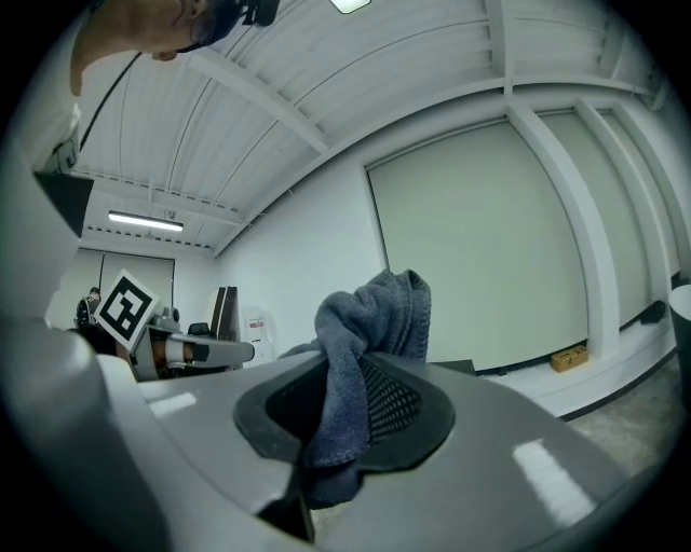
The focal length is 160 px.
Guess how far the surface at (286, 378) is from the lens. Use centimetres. It's 6.2 centimeters away.
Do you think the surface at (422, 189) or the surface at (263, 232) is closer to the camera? The surface at (422, 189) is nearer the lens.
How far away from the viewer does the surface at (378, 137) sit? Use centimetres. Its depth is about 124.7 centimeters.
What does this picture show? A fisheye view from a gripper holding a blue-grey cloth in a white room, with part of a person's head at the top left and a black-and-white square marker on the left.
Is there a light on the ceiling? Yes, there is.
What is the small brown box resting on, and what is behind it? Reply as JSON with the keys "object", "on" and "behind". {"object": "small brown box", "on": "white ledge", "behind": "large window with a pale covering"}
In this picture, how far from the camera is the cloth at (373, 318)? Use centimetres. Looks like 9.6 centimeters.
